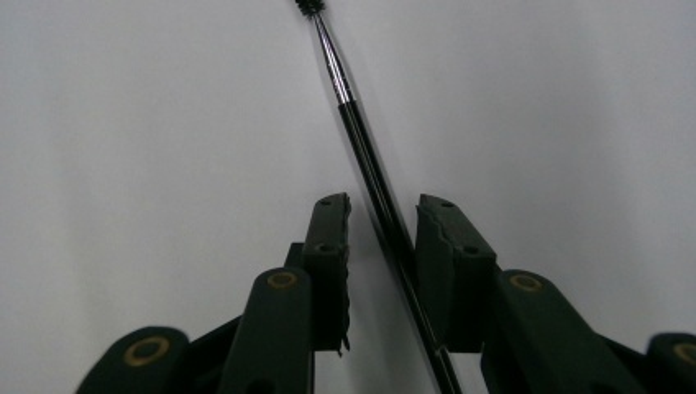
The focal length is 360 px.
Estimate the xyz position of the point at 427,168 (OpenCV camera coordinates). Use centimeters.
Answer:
(2.5, -0.9, 11.2)

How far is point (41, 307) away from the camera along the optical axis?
0.111 m

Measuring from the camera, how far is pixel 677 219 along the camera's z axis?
11.0 cm

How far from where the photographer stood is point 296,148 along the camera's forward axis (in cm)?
11.3

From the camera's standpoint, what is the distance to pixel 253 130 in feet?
0.373

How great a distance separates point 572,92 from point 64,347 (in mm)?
178

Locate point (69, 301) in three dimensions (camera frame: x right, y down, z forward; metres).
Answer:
(-0.087, 0.033, 0.111)

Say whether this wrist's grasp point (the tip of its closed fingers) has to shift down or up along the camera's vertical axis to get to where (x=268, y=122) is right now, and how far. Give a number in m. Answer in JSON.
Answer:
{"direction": "up", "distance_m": 0.030}

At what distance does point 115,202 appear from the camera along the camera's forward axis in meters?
0.113

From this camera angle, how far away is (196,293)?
4.35 inches

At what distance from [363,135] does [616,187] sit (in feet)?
0.265

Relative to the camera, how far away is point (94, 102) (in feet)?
0.377

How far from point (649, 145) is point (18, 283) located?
203mm

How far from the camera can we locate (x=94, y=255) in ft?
0.366

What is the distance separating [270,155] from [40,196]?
0.075 meters

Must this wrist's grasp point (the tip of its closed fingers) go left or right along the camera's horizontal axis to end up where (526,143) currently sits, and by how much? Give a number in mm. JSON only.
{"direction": "right", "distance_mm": 48}

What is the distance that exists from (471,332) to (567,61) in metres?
0.095

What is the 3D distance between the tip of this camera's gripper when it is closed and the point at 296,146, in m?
0.034

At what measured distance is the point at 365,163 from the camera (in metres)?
0.112

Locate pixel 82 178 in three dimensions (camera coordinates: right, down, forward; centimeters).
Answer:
(-8.5, -0.6, 11.3)

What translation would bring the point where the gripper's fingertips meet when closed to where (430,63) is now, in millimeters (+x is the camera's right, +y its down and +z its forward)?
(18, -49, 2)
